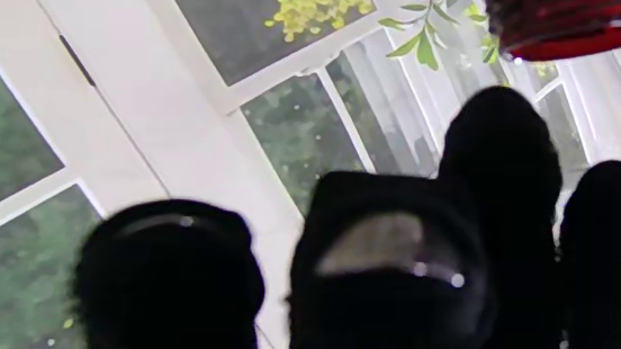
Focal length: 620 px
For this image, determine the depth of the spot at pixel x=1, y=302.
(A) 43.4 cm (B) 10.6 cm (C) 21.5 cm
A

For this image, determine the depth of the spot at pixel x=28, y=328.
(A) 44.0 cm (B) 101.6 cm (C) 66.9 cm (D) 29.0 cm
A

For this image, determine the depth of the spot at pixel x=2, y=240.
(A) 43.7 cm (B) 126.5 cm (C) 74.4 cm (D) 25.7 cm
A

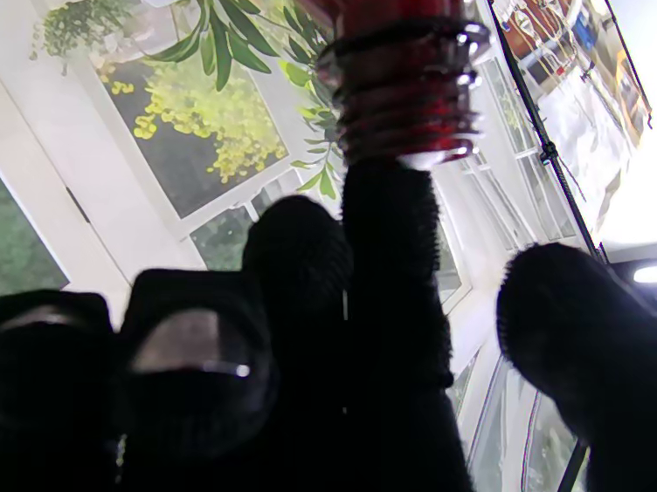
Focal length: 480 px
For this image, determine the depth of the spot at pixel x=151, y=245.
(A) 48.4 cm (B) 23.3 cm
A

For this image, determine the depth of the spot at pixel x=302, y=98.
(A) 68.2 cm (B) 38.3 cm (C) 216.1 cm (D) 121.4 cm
A

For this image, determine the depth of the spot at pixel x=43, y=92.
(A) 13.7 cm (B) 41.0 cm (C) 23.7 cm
B

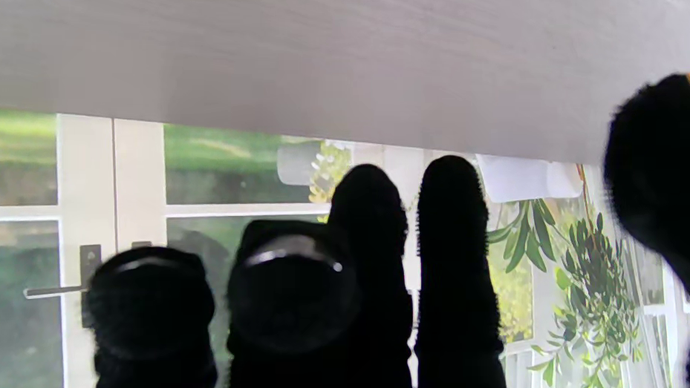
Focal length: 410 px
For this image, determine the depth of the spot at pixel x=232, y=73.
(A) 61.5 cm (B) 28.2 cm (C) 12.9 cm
B

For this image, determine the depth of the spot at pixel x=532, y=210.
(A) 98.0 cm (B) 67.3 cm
B

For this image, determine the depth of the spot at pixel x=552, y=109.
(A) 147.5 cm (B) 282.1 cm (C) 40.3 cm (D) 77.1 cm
C

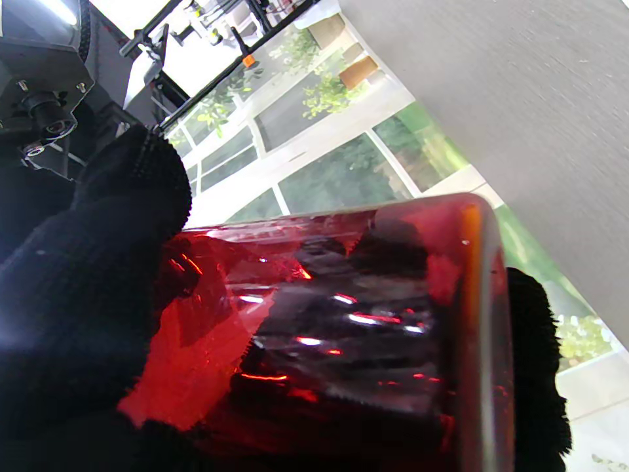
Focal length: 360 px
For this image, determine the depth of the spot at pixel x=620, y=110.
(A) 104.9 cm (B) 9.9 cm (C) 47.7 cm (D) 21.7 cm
D

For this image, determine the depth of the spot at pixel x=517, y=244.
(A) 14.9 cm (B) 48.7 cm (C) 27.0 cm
B

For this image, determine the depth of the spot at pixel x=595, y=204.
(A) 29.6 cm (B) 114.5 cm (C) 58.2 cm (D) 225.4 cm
A

